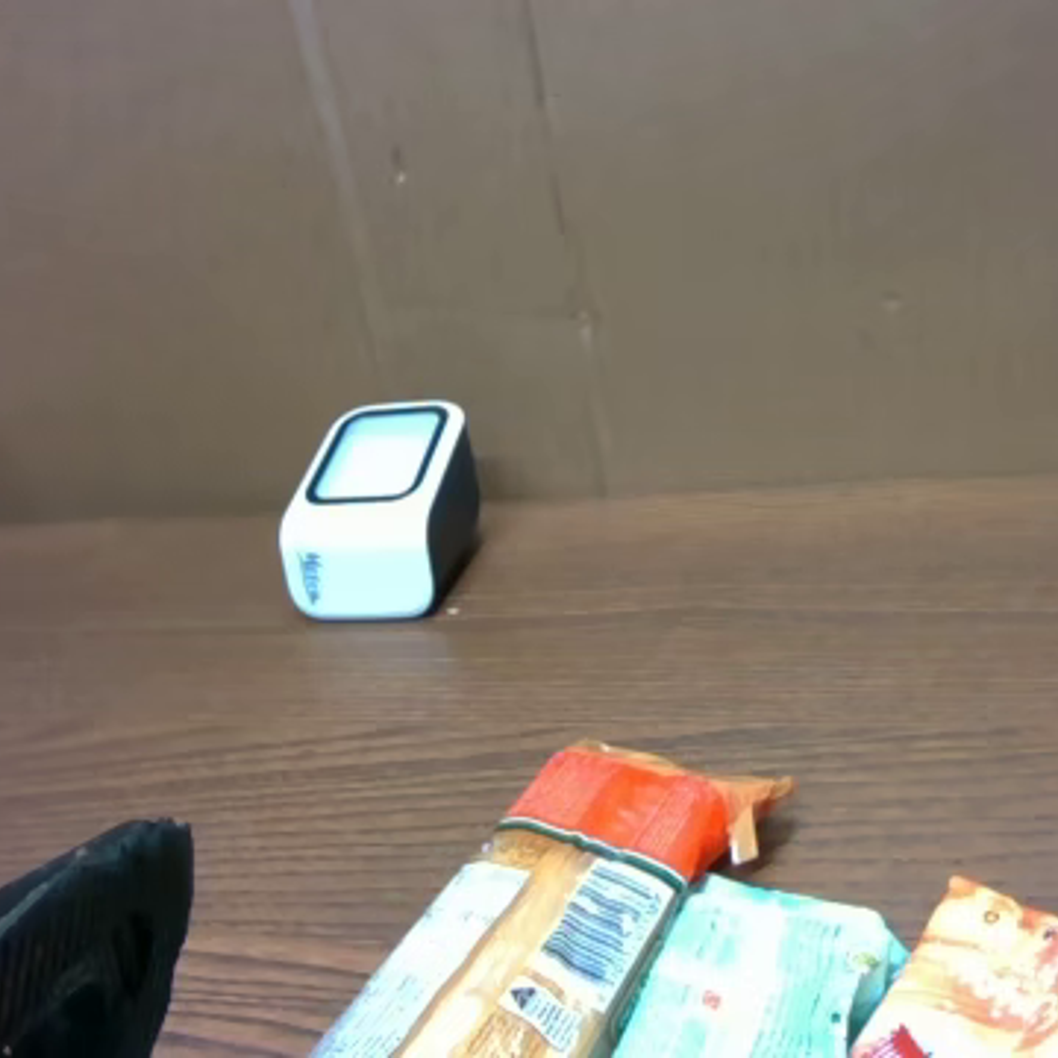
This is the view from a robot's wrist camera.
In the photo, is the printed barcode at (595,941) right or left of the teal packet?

left

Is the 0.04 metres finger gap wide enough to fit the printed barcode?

yes

